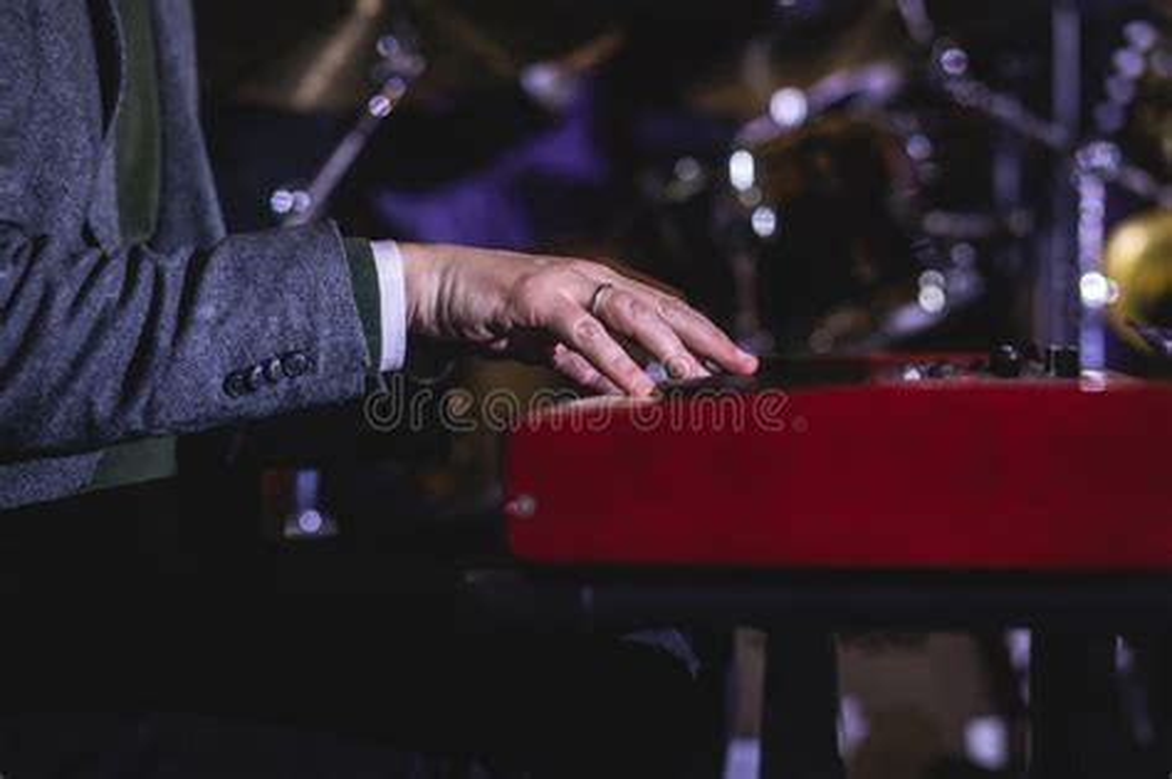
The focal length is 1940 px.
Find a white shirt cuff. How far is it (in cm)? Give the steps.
Position in the image: (391, 305)
Endpoints: (386, 241), (394, 369)
Apparent size = √((394 - 386)² + (369 - 241)²) = 128 px
Physical size ≈ 7.0 cm
Depth = focal length · physical size / apparent size = 1940 · 7.0 / 128 = 106.1 cm
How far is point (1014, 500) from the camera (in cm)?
87.6
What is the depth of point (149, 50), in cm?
135.4
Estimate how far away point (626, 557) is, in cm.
89.6
